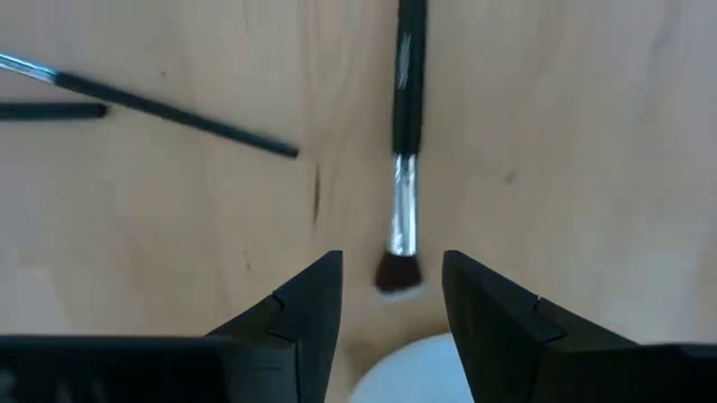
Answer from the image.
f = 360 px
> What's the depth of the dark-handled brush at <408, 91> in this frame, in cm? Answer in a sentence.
The dark-handled brush at <408, 91> sits 15.1cm from the camera.
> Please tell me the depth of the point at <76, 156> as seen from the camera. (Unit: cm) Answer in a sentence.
The point at <76, 156> is at a depth of 17.1cm.
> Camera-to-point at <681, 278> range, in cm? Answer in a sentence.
From the lens, the point at <681, 278> is about 17.9cm away.
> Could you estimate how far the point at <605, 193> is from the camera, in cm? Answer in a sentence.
The point at <605, 193> has a depth from the camera of 16.5cm.
